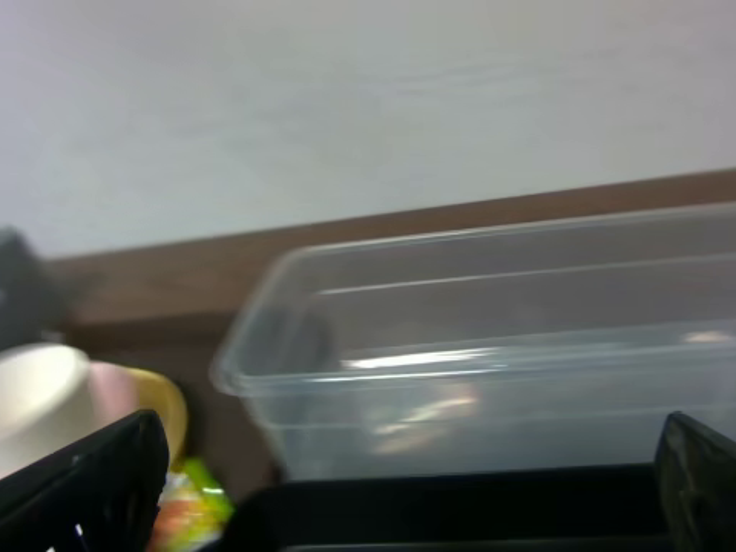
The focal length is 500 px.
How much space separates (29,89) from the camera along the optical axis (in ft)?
1.971

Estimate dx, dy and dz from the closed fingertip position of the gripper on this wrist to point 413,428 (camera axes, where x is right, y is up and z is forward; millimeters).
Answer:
(15, -38, 142)

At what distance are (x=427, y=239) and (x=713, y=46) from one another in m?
0.454

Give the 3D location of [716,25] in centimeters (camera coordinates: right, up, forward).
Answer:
(37.5, 27.0, 50.1)

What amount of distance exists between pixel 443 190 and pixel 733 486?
0.573m

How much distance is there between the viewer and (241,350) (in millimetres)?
257

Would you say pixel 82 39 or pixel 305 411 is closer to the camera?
pixel 305 411

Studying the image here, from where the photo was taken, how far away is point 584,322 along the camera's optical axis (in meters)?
0.343

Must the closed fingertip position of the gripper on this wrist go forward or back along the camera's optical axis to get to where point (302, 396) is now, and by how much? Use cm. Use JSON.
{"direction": "forward", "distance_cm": 13.7}

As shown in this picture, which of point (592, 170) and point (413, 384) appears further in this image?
point (592, 170)

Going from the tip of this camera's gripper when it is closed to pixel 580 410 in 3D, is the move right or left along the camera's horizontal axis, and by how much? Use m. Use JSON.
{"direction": "right", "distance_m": 0.088}

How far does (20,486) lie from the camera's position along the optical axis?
0.069 m

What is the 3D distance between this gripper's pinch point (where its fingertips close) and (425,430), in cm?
14.9

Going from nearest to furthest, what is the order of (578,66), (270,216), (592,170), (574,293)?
(574,293) < (578,66) < (592,170) < (270,216)

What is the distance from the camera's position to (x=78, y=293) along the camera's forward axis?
59.8 centimetres

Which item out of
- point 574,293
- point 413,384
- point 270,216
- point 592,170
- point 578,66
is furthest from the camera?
point 270,216

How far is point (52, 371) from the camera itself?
0.299m

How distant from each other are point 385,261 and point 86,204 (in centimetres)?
51.4

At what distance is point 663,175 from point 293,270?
1.650ft

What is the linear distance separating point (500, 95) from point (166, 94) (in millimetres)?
386

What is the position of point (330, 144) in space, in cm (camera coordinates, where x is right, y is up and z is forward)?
(-4.4, 15.8, 60.5)

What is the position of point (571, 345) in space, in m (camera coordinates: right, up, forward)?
(0.147, -0.050, 0.349)

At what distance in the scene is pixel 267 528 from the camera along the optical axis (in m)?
0.250

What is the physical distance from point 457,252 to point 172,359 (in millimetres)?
265

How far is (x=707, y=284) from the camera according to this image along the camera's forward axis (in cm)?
30.9

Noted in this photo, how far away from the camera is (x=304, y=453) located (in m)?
0.260
